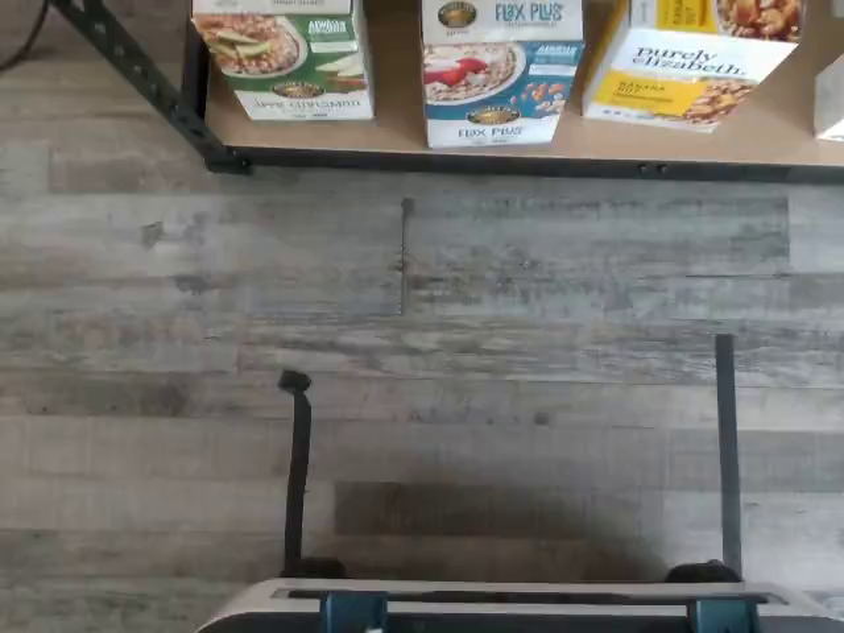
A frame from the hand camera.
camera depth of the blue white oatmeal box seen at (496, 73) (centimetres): 65.4
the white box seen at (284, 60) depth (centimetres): 67.4
